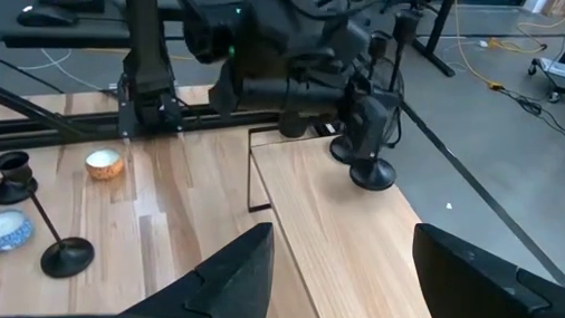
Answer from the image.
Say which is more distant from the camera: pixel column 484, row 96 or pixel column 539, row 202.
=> pixel column 484, row 96
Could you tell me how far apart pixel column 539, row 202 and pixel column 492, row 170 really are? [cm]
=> 33
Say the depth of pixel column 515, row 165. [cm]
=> 227
